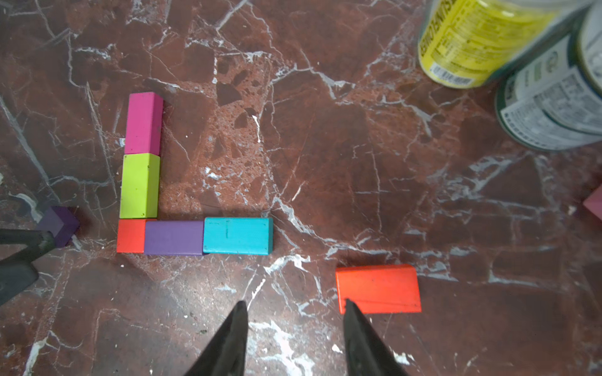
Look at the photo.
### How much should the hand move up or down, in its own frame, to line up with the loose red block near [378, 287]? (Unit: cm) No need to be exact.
down 5 centimetres

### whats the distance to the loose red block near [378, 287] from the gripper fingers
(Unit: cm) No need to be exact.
9 centimetres

